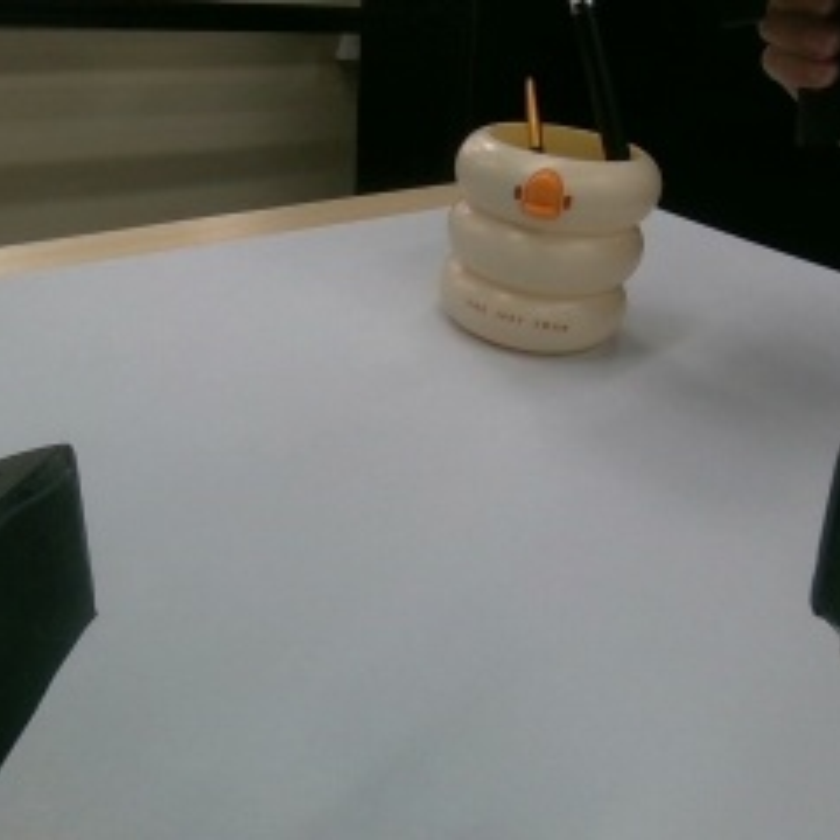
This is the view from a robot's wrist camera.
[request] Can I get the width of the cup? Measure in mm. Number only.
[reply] 98
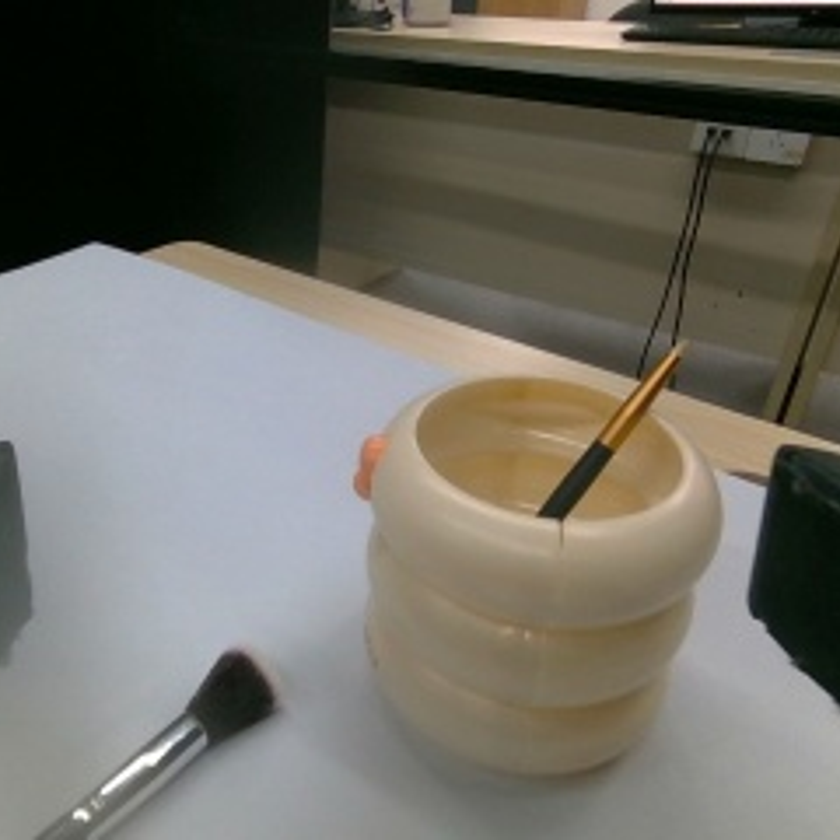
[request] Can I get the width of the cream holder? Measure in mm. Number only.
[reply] 93
